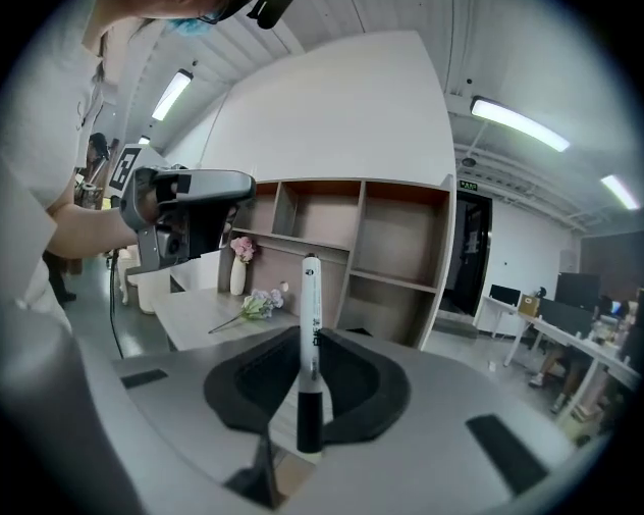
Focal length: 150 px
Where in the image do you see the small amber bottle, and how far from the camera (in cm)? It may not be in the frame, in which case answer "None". None
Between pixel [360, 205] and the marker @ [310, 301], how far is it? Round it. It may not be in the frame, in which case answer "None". 38 cm
